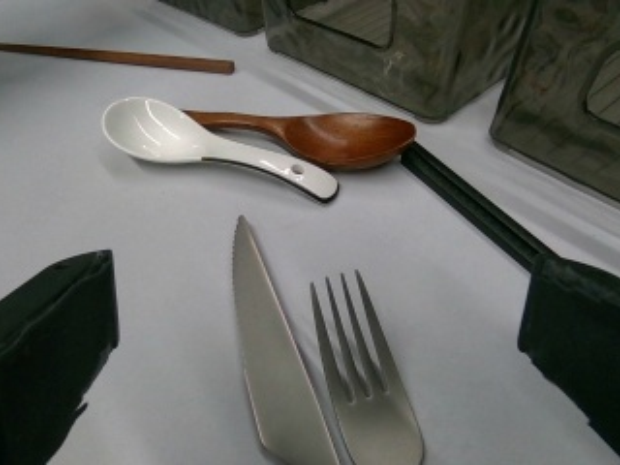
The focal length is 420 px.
Q1. Tell me the distance from the viewpoint to the spot at pixel <144, 111>.
A1. 0.229 metres.

Q2. Please determine how far apart the spot at pixel <560, 109> and the spot at pixel <376, 86> are.
A2. 0.095 metres.

Q3. Which one is more in the foreground, the spot at pixel <43, 330> or the spot at pixel <376, 86>?
A3. The spot at pixel <43, 330>.

Q4. What's the camera depth reading for the spot at pixel <194, 229>?
A4. 0.191 metres.

